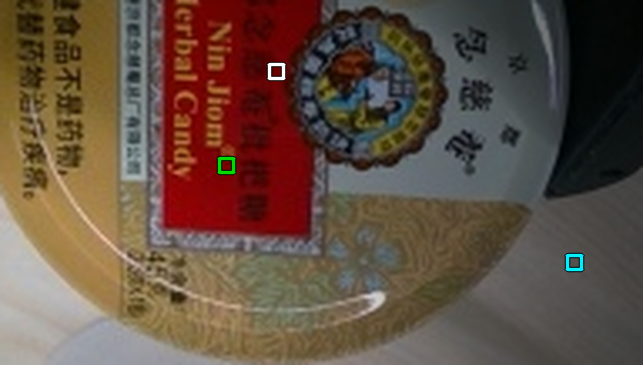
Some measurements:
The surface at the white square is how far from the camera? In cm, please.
7.8

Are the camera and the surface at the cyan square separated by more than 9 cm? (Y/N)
Y

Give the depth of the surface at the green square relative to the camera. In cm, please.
8.0

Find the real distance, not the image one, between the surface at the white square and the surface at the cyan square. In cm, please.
11.6

